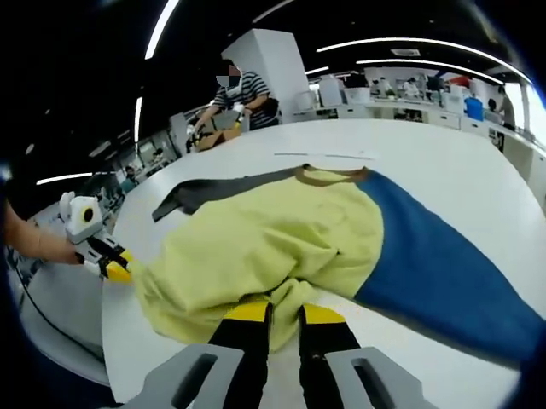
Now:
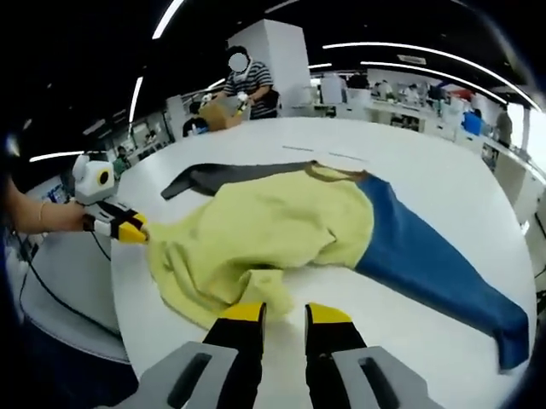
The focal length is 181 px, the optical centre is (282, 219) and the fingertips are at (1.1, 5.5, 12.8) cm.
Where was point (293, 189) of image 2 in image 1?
[282, 199]
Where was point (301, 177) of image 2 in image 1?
[291, 184]
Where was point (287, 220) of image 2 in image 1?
[276, 235]
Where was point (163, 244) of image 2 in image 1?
[147, 275]
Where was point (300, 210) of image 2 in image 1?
[290, 223]
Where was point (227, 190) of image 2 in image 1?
[207, 208]
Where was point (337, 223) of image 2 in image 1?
[336, 233]
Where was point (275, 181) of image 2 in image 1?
[261, 193]
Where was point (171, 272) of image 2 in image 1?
[157, 300]
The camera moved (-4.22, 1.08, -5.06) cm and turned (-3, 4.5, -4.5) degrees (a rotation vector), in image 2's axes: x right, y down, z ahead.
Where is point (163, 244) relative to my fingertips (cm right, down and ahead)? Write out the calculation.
Same point in image 1: (147, 275)
Lens distortion: too large to triangulate
Depth ≈ 21.3 cm
Right of the camera ≈ -16.7 cm
Down from the camera ≈ 3.6 cm
From the fingertips = (right, down, depth) - fingertips = (-16.7, 3.6, 21.3) - (1.1, 5.5, 12.8) = (-17.8, -1.9, 8.5) cm
Between the fingers? no
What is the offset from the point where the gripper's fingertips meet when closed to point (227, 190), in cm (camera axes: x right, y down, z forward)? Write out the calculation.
Same point in image 1: (207, 208)
Lens distortion: small
With the camera's turn undone = (207, 208) rotated by (3, -4.5, 4.5) degrees = (191, 191)
Disparity in x = 191 - 227 = -36 px
Pixels from centre = 191 - 282 = -91 px
Depth = (focal length * move right - pixels from centre * move ahead) / disparity = (181 * (-4.22) - (-91) * (-5.06)) / (-36) = (-763.82 - 460.46) / (-36) = -1224.28 / (-36) = 34.0 cm
Right of the camera ≈ -10.7 cm
Down from the camera ≈ -5.7 cm
From the fingertips = (right, down, depth) - fingertips = (-10.7, -5.7, 34.0) - (1.1, 5.5, 12.8) = (-11.8, -11.2, 21.2) cm
Between the fingers? no
